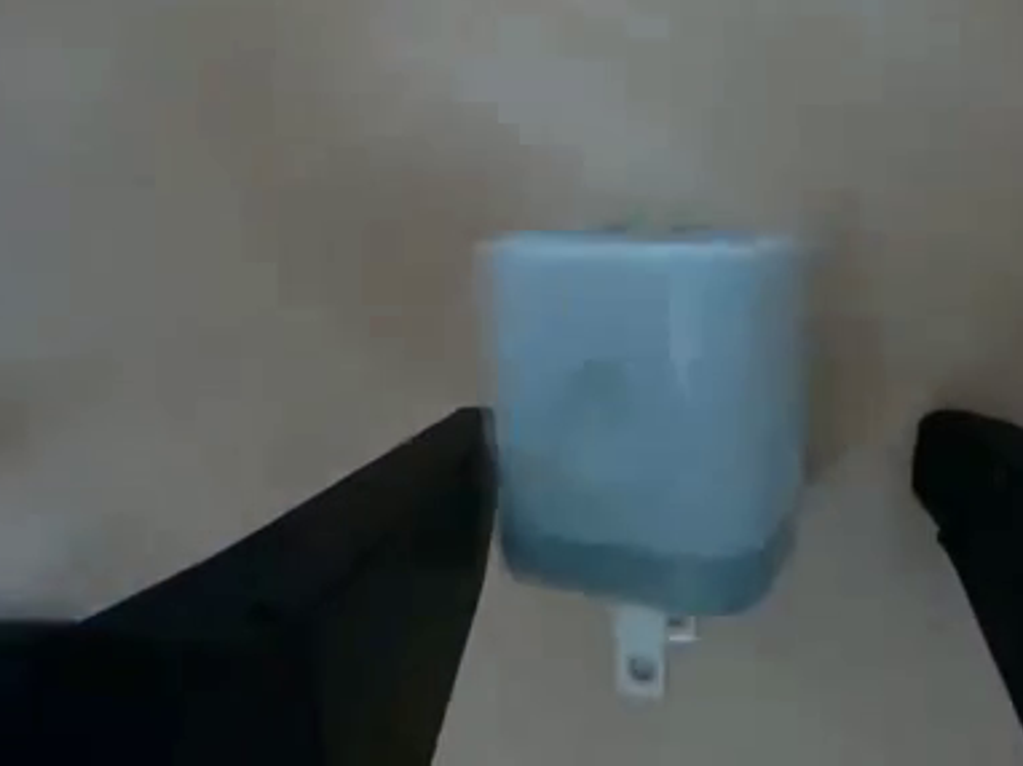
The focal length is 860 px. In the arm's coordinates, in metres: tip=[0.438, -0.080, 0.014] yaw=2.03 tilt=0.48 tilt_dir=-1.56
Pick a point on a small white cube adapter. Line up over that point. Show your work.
Small white cube adapter: pixel (641, 432)
Where the gripper would land: (717, 430)
Offset right in the picture ≈ -0.002 m
Offset up in the picture ≈ 0.005 m
Picture right, in the arm's axes = (cos(yaw), sin(yaw)) = (cos(2.03), sin(2.03)) = (-0.443, 0.896)
Picture up, in the arm's axes = (-sin(yaw), cos(yaw)) = (-0.896, -0.443)
Move = offset right × picture right + offset up × picture up = -0.002 × (-0.443, 0.896) + 0.005 × (-0.896, -0.443) = (-0.004, -0.004) m
Target = tip + move = (0.438, -0.080) + (-0.004, -0.004) = (0.434, -0.084) m
Length of the move = √((-0.004)² + (-0.004)²) = 0.006 m
Lined up to begin with (within 0.02 m)? 0.006 < 0.02, so yes
